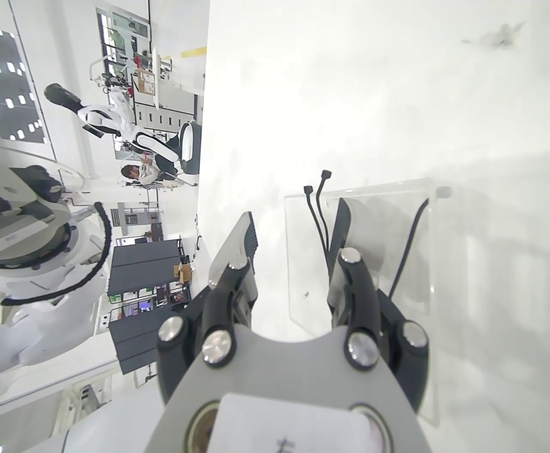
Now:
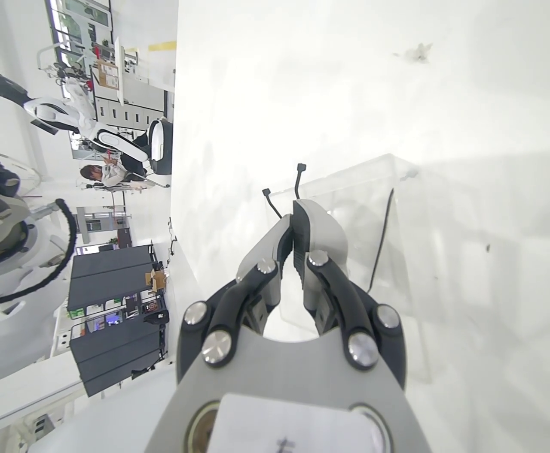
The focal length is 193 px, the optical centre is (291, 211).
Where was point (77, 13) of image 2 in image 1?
[123, 28]
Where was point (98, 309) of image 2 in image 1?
[133, 296]
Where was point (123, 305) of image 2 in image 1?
[154, 294]
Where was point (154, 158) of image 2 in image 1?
[184, 158]
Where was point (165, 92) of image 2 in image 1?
[195, 95]
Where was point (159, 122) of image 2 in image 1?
[189, 124]
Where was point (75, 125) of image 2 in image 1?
[118, 129]
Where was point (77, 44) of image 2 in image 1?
[122, 55]
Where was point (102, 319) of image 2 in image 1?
[136, 305]
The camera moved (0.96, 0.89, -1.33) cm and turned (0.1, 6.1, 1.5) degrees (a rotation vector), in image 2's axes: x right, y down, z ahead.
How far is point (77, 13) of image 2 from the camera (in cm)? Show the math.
Match in image 1: (123, 28)
Lens distortion: too large to triangulate
Depth by eye ~ 374.8 cm
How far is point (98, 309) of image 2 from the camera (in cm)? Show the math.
Match in image 1: (133, 296)
Lens distortion: small
Corrected for the turn = (133, 296) rotated by (-0.1, -6.1, -1.5) degrees = (98, 310)
Shift in y = 310 - 309 = 1 px, too small to triangulate
Depth by eye ~ 364.0 cm
